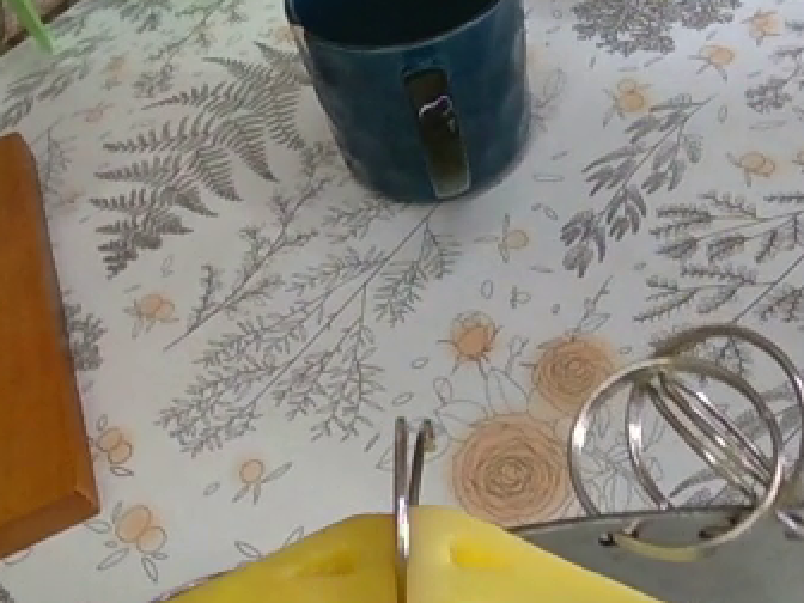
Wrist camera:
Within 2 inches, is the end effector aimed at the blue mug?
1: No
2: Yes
2
